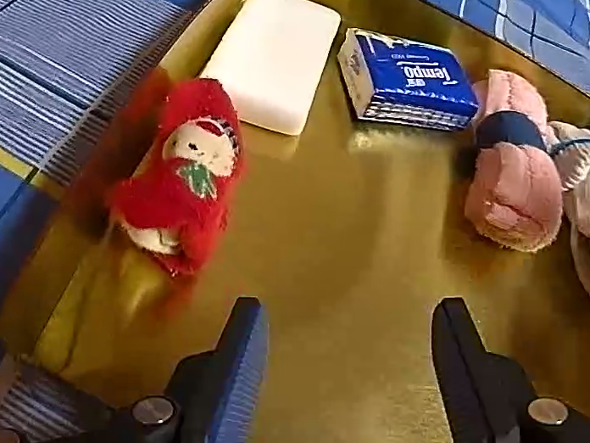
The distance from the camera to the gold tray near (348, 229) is 25 cm.
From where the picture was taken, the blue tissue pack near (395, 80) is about 28 cm away.
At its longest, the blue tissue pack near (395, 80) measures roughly 8 cm.
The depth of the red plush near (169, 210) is 17 cm.
